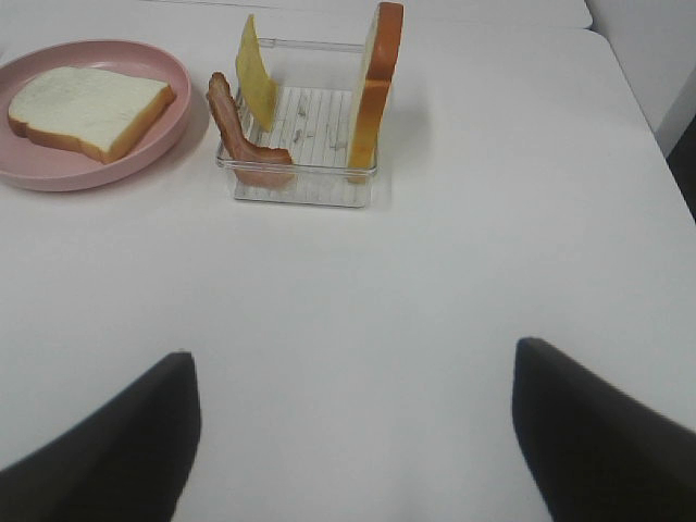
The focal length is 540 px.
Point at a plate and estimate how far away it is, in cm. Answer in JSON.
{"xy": [29, 165], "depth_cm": 49.0}
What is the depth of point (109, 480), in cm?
7.8
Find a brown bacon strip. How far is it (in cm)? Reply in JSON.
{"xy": [223, 108], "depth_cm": 44.1}
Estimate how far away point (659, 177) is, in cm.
51.1
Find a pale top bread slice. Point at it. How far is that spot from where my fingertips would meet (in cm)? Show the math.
Where the fingertips would meet: pixel (348, 382), depth ≈ 12.0 cm
Pale top bread slice: pixel (95, 113), depth ≈ 50.3 cm
Ahead = object depth - fingertip depth = 50.3 - 12.0 = 38.3 cm
Right of the fingertips ≈ -23.2 cm
Down from the fingertips ≈ -14.8 cm
Total distance = sqrt(ahead^2 + right^2 + down^2) = sqrt(38.3^2 + (-23.2)^2 + (-14.8)^2) = 47.2 cm
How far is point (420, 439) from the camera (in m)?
0.347
